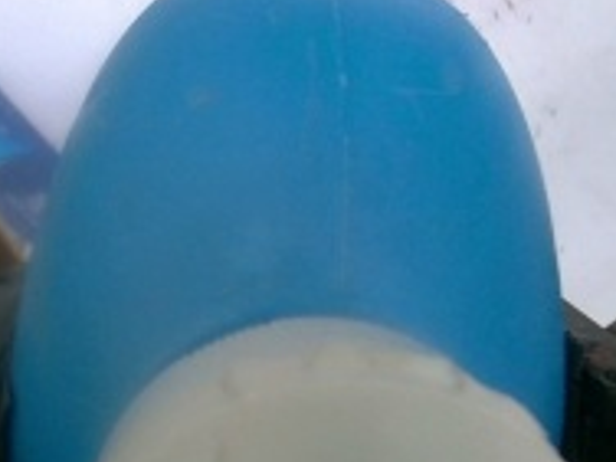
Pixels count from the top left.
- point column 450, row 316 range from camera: 79 millimetres
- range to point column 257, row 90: 83 millimetres
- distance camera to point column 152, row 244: 76 millimetres
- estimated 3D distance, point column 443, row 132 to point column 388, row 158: 9 millimetres
